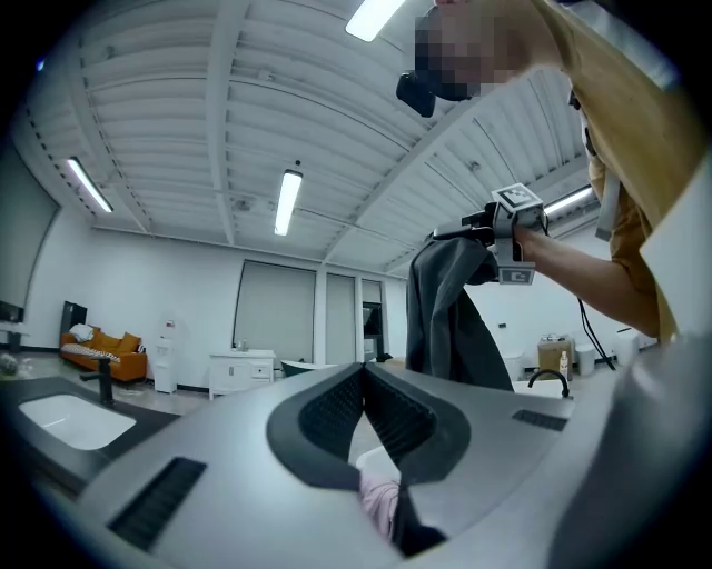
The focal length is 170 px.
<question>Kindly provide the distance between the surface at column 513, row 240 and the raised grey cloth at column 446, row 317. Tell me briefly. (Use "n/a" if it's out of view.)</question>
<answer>Straight line: 0.6 feet.</answer>
